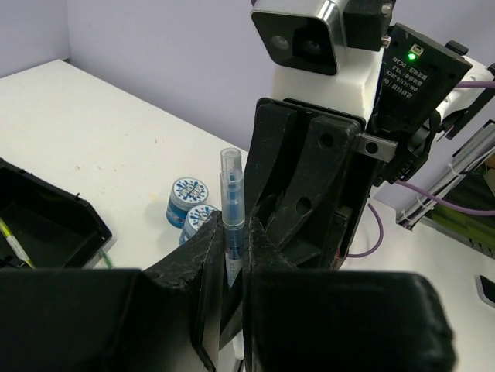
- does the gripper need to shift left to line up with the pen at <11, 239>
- yes
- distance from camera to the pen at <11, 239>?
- 0.424 m or so.
